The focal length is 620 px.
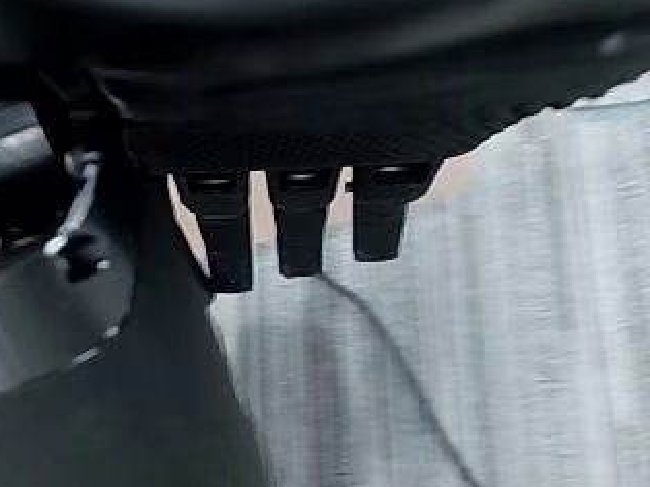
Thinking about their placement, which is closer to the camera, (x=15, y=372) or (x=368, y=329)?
(x=15, y=372)

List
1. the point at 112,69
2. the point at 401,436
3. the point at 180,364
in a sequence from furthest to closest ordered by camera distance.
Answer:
the point at 401,436 → the point at 180,364 → the point at 112,69

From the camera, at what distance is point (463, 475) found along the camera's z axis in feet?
1.870

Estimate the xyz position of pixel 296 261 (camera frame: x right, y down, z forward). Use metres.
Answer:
(-0.007, 0.004, 0.151)

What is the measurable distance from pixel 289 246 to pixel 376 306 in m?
0.477

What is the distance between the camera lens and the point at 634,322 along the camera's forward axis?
1.996ft

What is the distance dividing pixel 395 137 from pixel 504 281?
1.872ft

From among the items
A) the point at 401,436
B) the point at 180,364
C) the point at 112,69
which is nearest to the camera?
the point at 112,69

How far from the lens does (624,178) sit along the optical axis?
2.123 ft

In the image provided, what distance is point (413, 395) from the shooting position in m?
0.590

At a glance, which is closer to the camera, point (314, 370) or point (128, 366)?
point (128, 366)

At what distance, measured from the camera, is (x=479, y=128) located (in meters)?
0.073

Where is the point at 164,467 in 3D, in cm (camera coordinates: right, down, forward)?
(-2.1, 2.9, 7.6)

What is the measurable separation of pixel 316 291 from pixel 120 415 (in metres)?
0.551

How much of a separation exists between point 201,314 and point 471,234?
0.573m

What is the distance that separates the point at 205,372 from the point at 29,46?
1.79 inches

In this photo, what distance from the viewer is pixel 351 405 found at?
0.589 m

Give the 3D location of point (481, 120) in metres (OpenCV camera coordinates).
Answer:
(0.016, -0.013, 0.071)

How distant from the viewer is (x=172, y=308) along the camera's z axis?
0.246 ft

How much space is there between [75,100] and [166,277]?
23 mm

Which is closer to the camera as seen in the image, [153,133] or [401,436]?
[153,133]

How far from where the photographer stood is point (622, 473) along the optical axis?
0.571 m

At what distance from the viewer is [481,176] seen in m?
0.650
